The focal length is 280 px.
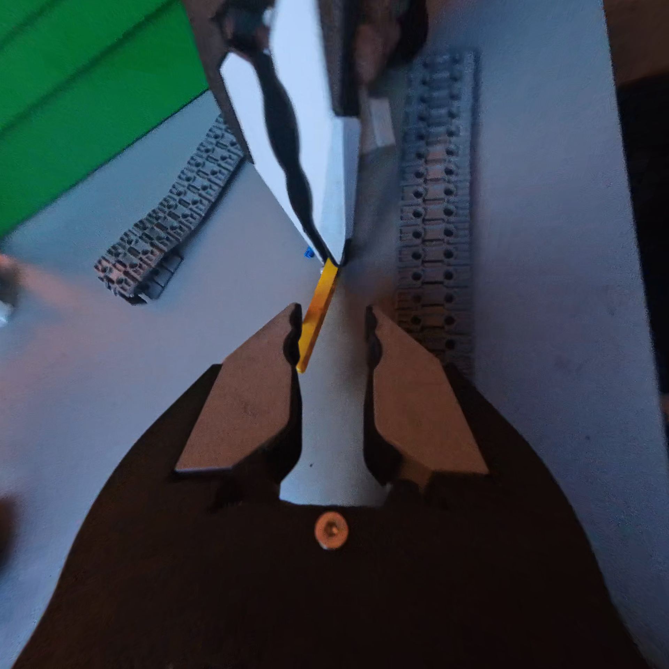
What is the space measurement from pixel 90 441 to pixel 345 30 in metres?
0.262

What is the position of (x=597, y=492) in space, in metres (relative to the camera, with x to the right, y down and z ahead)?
(0.116, 0.070, 0.124)

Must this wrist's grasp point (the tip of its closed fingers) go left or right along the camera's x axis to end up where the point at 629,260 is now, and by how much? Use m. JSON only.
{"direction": "right", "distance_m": 0.142}

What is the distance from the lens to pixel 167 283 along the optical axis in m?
0.197

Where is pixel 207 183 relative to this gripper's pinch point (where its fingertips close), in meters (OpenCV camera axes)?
(-0.087, -0.090, 0.042)

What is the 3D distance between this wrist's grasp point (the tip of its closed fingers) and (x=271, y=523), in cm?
11.3

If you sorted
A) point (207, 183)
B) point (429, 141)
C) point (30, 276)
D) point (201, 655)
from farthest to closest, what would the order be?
point (30, 276), point (207, 183), point (429, 141), point (201, 655)

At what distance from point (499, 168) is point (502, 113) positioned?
0.116 feet

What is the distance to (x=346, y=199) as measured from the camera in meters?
0.129

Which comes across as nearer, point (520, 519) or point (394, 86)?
point (520, 519)

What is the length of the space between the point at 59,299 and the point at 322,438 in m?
0.234

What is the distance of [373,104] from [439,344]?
121 mm

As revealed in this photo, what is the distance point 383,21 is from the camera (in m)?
0.129

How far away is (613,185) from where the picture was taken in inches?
5.59

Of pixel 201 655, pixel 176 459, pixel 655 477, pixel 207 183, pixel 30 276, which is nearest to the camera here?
pixel 201 655

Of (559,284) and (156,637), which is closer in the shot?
(156,637)

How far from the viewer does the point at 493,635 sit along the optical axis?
0.039m

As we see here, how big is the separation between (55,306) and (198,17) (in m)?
0.219

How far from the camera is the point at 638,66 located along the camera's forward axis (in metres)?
0.786

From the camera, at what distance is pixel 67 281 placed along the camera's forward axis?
22.0 cm

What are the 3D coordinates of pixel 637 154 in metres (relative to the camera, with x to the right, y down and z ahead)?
(0.253, -0.150, 0.234)

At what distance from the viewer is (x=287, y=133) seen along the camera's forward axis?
5.41 inches

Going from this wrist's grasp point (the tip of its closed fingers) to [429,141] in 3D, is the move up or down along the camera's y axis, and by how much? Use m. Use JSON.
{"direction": "up", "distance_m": 0.096}

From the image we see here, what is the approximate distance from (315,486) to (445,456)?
10.9cm

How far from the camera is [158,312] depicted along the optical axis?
0.641ft

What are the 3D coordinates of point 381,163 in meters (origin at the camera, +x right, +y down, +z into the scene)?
(0.029, -0.106, 0.174)

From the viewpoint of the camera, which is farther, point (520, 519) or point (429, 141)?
point (429, 141)
